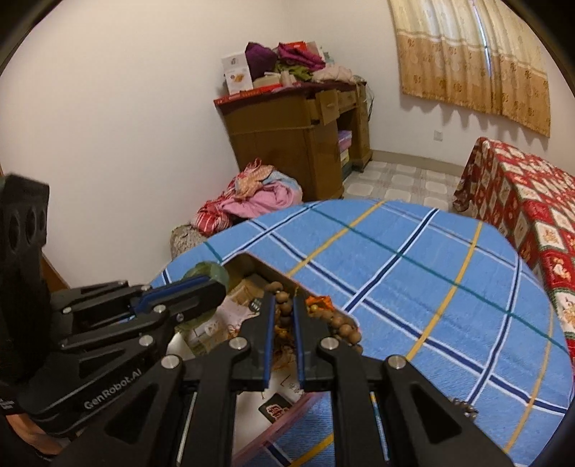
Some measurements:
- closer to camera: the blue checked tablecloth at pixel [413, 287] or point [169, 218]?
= blue checked tablecloth at pixel [413, 287]
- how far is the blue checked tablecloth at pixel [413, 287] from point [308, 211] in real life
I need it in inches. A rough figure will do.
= 7
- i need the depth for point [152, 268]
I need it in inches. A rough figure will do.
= 42
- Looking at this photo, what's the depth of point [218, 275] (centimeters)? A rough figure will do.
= 15
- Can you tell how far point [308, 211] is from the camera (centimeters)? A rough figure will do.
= 33
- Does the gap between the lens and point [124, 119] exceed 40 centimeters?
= Yes
